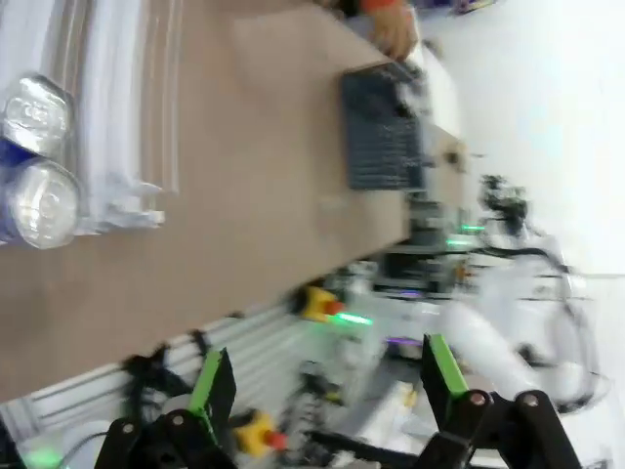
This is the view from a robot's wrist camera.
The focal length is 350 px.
Judging from the image, how far is point x=145, y=287 from point x=439, y=54? [centimeters] Number only.
=> 405.5
Who's closer to the camera, point x=439, y=54 or point x=145, y=287?
=> point x=145, y=287
I'd like the distance from the camera to point x=512, y=210. [centimeters] Number only.
=> 87.5
What's nearer the camera in this picture, point x=267, y=50 or point x=174, y=318?
=> point x=174, y=318
If I'm looking through this camera, how far away is point x=355, y=244? [centimeters] Number only.
=> 82.7
